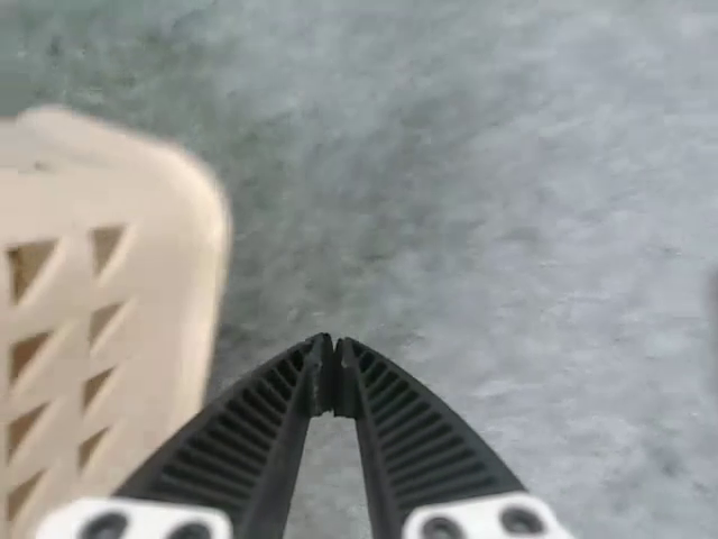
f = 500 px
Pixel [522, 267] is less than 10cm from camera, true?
no
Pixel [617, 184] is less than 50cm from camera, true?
yes
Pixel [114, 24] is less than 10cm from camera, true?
no
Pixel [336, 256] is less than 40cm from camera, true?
yes
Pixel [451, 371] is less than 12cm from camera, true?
no
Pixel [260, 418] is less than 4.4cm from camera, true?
no
